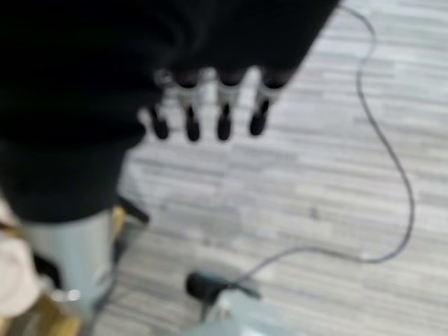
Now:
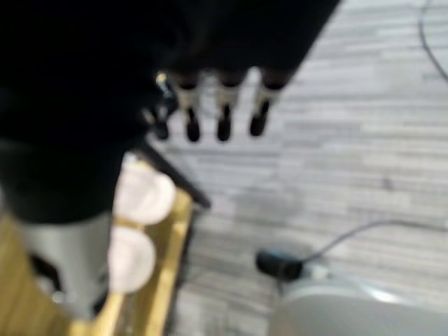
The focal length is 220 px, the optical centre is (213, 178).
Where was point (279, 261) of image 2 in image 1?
[209, 283]
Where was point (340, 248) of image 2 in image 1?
[266, 271]
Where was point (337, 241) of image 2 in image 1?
[263, 264]
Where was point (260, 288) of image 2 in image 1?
[186, 310]
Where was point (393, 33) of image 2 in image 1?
[335, 78]
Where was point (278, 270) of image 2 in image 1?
[205, 293]
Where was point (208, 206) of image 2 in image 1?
[146, 220]
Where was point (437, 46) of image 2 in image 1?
[370, 95]
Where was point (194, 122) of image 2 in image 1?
on the gripper
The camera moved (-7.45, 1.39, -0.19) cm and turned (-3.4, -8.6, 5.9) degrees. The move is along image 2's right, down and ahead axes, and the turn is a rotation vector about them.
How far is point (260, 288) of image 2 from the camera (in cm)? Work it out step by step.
In image 1: (186, 310)
Lens distortion: small
Corrected for the turn = (186, 310) rotated by (3.4, 8.6, -5.9) degrees = (232, 293)
Disparity in x = 232 - 260 = -28 px
Pixels from centre = 232 - 213 = 19 px
Depth = (focal length * move right - pixels from centre * move ahead) / disparity = (220 * (-7.45) - 19 * (-0.19)) / (-28) = (-1639 - (-3.61)) / (-28) = -1635.39 / (-28) = 58.4 cm
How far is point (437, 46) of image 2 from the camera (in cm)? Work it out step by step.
In image 1: (370, 95)
Lens distortion: too large to triangulate
Depth by eye ~ 69.0 cm
